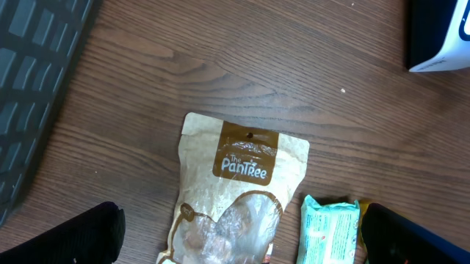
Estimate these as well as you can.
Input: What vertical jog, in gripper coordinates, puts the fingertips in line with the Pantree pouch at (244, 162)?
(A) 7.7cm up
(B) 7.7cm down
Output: B
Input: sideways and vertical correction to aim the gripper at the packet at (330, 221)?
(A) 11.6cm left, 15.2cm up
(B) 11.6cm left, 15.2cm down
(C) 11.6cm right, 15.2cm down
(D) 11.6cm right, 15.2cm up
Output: C
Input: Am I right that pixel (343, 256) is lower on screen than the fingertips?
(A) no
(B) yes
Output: B
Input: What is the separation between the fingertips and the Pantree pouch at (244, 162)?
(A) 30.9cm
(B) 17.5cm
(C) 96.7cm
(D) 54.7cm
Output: B
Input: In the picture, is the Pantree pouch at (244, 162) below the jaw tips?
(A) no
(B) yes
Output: A
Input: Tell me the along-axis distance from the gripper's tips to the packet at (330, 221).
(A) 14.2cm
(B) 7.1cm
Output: A
